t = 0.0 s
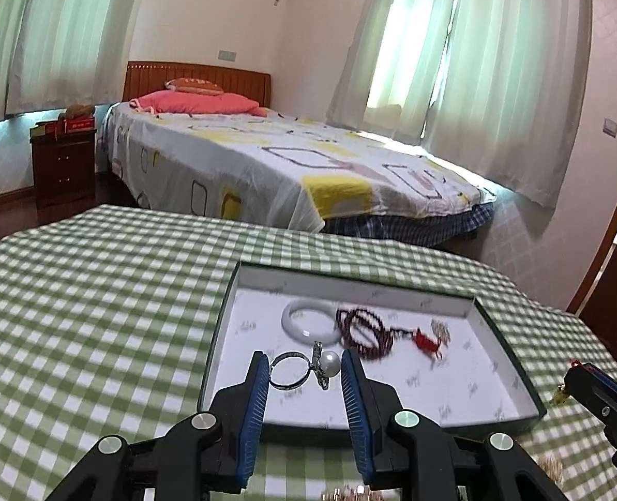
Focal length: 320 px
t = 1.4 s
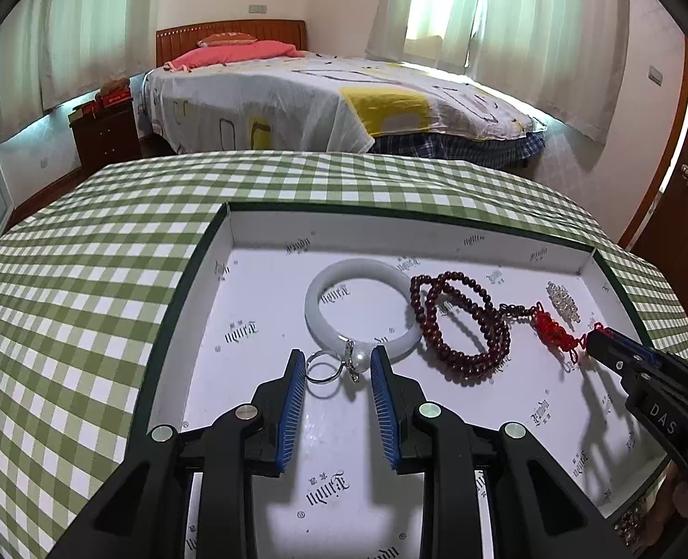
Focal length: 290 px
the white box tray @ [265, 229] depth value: 18.5 centimetres
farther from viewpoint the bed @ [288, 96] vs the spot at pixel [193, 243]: the bed @ [288, 96]
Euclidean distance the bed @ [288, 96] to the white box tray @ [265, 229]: 38.6 centimetres
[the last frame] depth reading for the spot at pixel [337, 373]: 13.5 centimetres
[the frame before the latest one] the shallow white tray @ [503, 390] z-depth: 29.3 centimetres
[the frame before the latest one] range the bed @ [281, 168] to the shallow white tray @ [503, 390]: 59.7 centimetres
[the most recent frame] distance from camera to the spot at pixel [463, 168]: 38.1 centimetres
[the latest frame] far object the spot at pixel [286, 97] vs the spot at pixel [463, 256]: the spot at pixel [286, 97]
